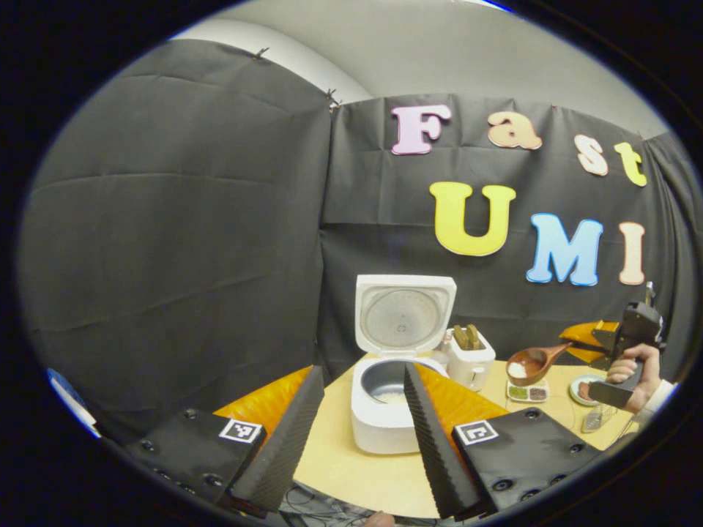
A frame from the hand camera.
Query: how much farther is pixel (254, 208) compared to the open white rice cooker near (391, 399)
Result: 295 mm
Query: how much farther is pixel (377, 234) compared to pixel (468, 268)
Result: 188 mm
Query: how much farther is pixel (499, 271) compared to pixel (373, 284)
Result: 276 mm
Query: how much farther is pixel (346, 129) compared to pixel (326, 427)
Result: 713 mm
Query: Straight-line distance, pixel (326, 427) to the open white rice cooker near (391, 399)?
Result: 214 mm
